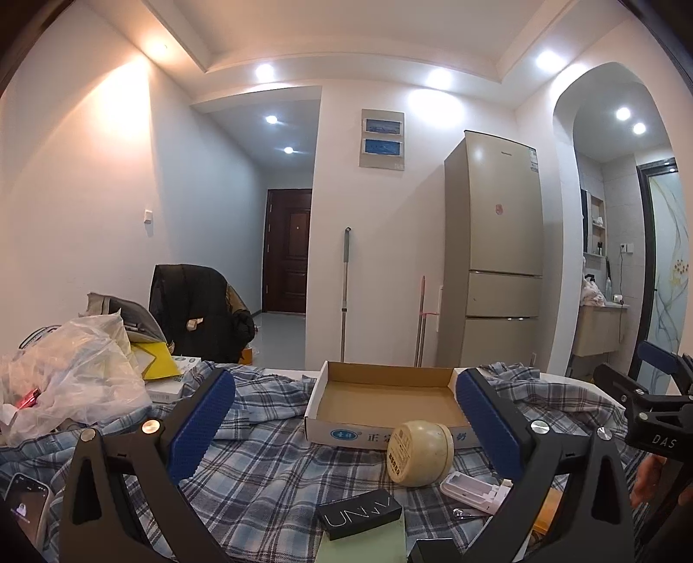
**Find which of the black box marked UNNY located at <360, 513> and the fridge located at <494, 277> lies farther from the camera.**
The fridge

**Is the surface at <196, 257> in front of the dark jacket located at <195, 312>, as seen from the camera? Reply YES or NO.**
NO

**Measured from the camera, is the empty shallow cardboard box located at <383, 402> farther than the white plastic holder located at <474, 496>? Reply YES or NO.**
YES

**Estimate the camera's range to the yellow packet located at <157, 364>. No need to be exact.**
Around 0.4 meters

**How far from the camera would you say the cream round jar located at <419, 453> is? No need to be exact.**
Around 0.2 meters

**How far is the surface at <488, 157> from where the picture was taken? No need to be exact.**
Around 1.2 meters

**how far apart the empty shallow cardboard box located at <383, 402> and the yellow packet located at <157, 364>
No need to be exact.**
Around 0.4 meters

